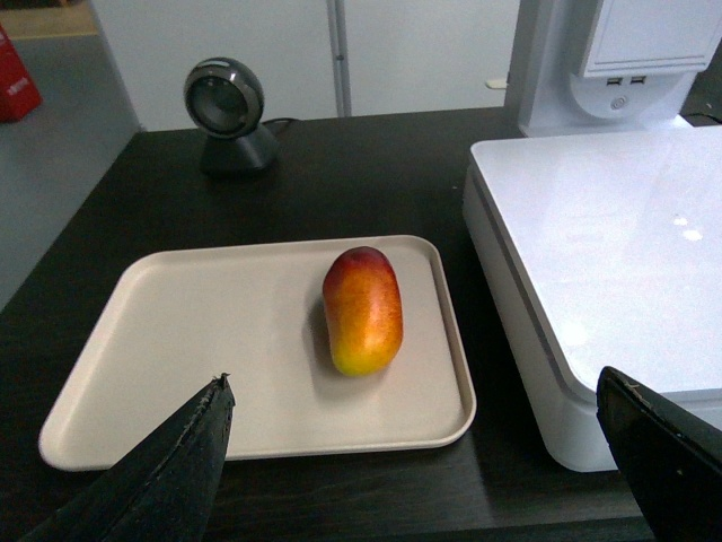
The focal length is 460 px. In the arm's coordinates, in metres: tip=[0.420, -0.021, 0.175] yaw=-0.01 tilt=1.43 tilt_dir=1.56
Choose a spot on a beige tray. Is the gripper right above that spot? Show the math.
Beige tray: pixel (188, 316)
Going straight down, the gripper lands: below the picture
Offset right in the picture ~ -0.173 m
Offset up in the picture ~ 0.227 m
Picture right, in the arm's axes = (cos(yaw), sin(yaw)) = (cos(-0.01), sin(-0.01)) = (1.000, -0.010)
Picture up, in the arm's axes = (-sin(yaw), cos(yaw)) = (0.010, 1.000)
Move = offset right * picture right + offset up * picture up = -0.173 * (1.000, -0.010) + 0.227 * (0.010, 1.000) = (-0.171, 0.229) m
Goal = tip + move = (0.420, -0.021) + (-0.171, 0.229) = (0.249, 0.208) m
Distance to move = sqrt((-0.171)**2 + 0.229**2) = 0.286 m
Lined up (within 0.02 m)? 0.286 >= 0.02, so no
